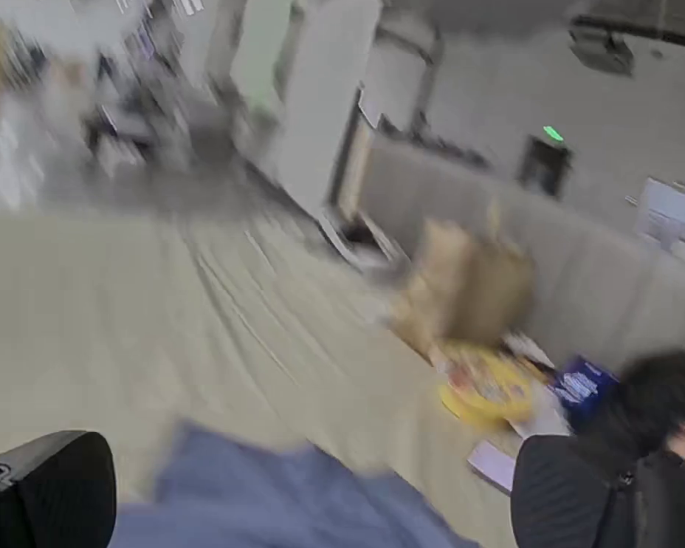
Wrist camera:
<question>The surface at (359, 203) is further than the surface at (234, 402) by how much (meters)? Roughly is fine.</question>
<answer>0.85m</answer>
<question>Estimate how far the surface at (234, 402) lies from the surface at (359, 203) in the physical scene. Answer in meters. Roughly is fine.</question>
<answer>0.97m</answer>
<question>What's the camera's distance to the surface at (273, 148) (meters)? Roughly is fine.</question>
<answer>4.10m</answer>
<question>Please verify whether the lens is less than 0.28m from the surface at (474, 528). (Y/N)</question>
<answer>N</answer>
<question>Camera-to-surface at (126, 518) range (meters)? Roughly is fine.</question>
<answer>0.33m</answer>
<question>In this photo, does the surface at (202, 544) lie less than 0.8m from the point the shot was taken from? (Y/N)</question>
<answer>Y</answer>
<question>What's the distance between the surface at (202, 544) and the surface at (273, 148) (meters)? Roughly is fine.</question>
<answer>4.10m</answer>
